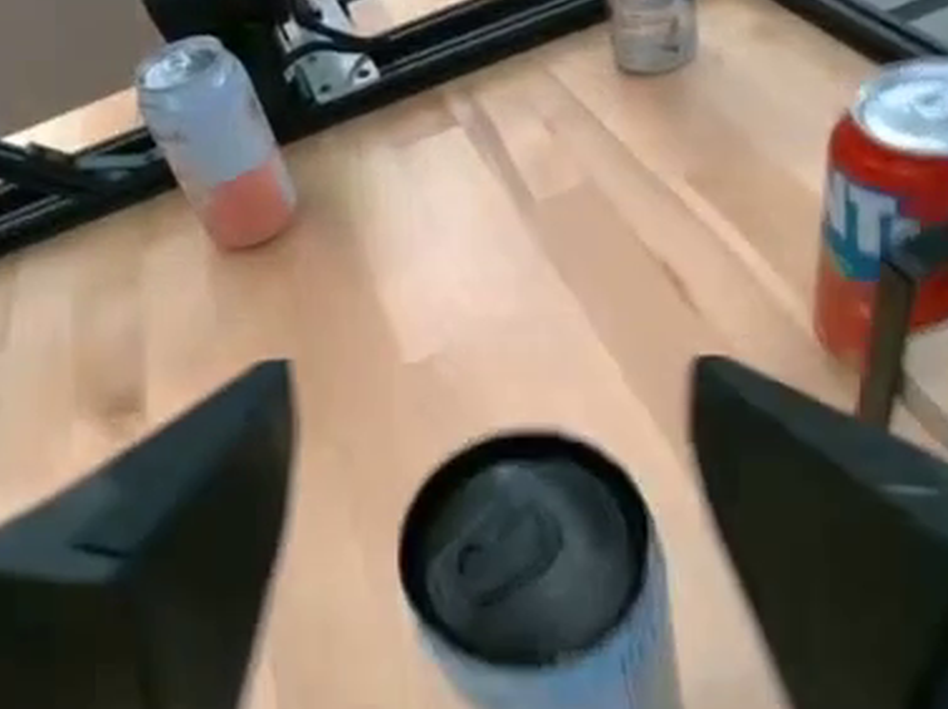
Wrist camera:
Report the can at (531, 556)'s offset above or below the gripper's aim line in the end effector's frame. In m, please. 0.059m down
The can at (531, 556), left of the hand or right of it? right
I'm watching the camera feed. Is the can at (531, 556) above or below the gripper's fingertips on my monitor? below
